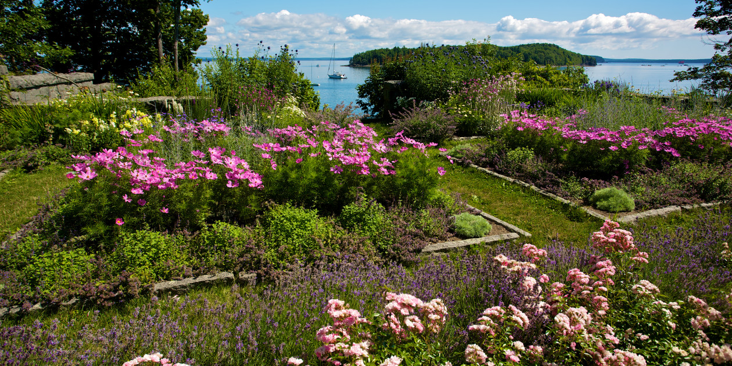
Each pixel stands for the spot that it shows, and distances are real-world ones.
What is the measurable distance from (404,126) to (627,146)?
365 centimetres

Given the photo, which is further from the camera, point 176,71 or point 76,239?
point 176,71

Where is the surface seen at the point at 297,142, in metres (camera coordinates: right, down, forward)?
(-0.85, -0.51, 4.70)

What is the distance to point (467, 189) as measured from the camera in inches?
214

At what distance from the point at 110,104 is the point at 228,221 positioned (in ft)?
14.4

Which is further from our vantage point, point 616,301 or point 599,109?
point 599,109

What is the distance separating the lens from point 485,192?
5359 millimetres

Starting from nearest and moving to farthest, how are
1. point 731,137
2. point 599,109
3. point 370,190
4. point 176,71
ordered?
point 370,190
point 731,137
point 599,109
point 176,71

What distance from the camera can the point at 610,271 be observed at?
6.91 ft

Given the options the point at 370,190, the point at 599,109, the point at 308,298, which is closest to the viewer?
the point at 308,298

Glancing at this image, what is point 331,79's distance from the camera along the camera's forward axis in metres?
25.3

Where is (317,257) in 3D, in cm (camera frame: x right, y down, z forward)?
(-40, 62, 316)

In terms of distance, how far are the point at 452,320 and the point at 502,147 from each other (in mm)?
4806

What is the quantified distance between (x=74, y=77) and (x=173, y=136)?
5583mm

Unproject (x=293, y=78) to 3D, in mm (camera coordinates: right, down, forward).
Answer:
(-1822, -2642, 9555)

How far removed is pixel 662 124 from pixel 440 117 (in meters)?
3.74

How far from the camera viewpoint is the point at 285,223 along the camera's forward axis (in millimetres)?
3248

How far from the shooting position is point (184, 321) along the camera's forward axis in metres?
2.32

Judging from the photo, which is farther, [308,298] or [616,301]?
[308,298]

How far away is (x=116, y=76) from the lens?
669 inches

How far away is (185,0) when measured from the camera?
42.0ft

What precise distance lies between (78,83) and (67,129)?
12.8 feet

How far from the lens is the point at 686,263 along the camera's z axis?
3.19 meters
